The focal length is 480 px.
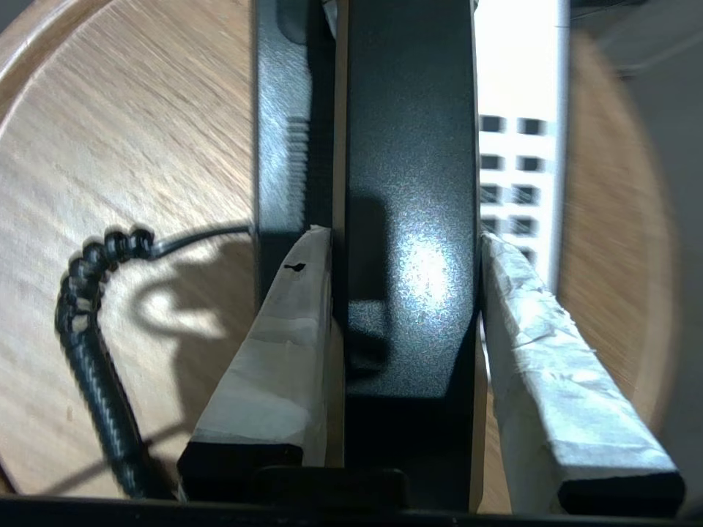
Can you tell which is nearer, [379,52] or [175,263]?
[379,52]

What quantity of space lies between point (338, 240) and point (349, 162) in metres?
0.017

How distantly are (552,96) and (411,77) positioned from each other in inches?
6.59

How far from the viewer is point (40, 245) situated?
225 mm

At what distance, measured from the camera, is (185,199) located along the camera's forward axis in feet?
0.798

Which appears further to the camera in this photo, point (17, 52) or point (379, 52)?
point (17, 52)

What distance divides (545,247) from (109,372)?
221mm

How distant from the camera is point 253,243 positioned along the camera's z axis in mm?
250

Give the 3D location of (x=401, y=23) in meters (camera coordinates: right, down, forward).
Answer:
(0.011, -0.052, 0.104)

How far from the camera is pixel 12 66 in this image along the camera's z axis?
8.82 inches

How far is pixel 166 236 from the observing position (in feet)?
0.788

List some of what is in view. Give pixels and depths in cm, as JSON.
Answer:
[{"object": "black phone handset", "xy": [411, 146], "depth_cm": 10.0}]

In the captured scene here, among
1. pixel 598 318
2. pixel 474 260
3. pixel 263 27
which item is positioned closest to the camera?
pixel 474 260

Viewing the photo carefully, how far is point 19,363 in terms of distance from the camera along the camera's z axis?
0.720 feet

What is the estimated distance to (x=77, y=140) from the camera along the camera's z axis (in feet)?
0.756

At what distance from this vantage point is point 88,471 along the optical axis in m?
0.226

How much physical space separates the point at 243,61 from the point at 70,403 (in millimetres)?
190

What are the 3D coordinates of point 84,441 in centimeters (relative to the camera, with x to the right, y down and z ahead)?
(-12.6, 8.4, 22.6)
